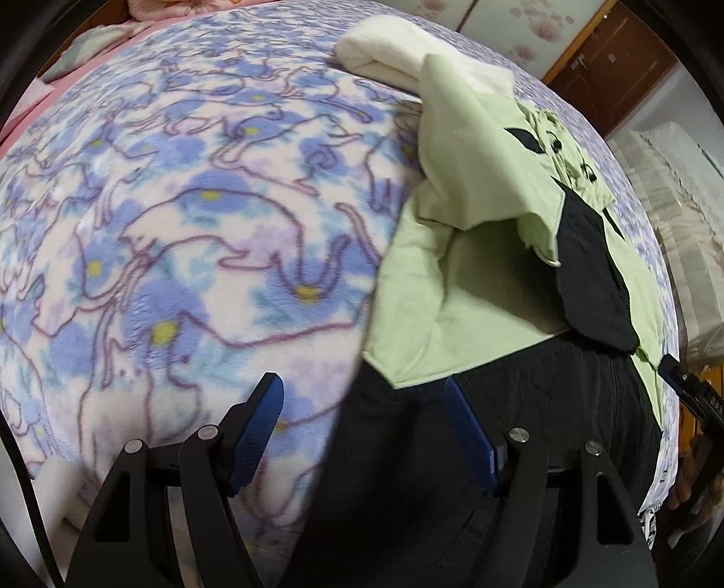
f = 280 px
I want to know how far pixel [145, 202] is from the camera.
5.3 inches
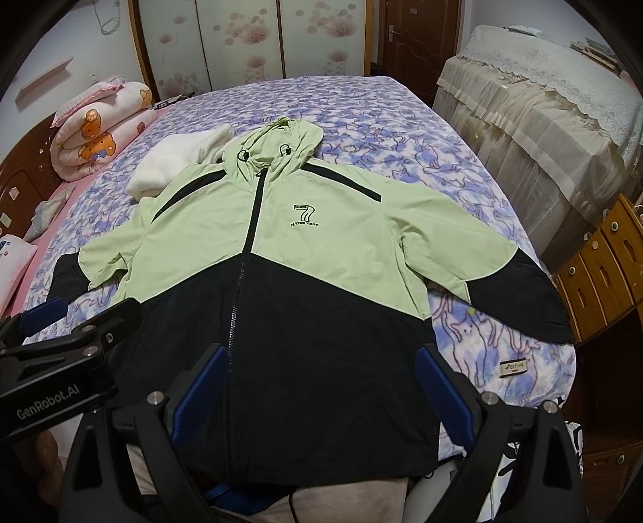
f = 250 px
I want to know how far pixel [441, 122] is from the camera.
26.1 inches
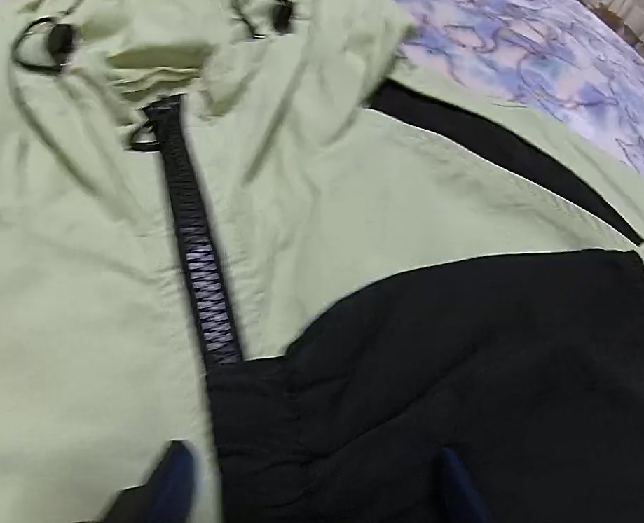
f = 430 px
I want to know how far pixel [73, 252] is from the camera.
4.9 inches
